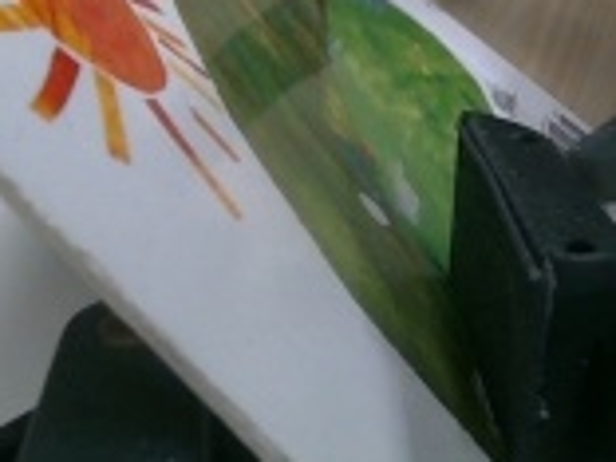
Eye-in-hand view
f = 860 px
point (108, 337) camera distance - 7.5 cm
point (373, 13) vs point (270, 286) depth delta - 10.3 cm
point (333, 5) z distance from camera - 17.1 cm
